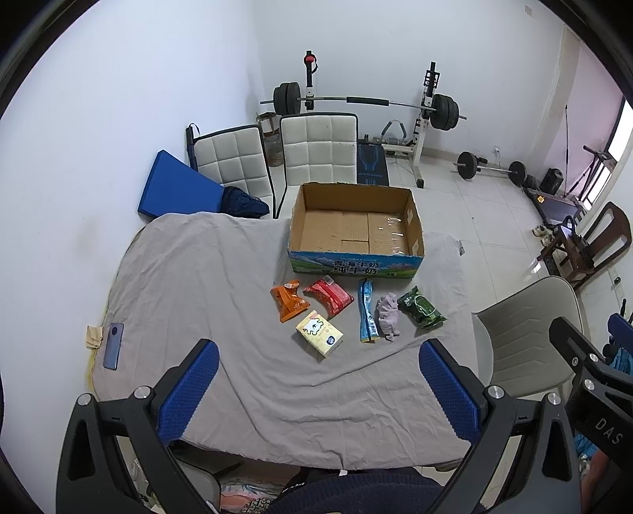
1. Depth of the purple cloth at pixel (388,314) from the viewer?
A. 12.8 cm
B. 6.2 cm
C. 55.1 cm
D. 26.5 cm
C
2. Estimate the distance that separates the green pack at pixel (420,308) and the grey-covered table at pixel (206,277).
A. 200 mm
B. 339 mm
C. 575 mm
C
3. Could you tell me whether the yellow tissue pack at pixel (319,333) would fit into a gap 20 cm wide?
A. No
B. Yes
B
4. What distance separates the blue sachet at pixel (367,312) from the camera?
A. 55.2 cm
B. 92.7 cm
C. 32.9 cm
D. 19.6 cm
A
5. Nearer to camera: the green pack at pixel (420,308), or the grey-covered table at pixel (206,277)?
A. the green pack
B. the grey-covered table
A
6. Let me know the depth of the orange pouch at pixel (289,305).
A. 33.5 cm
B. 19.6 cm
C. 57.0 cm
C
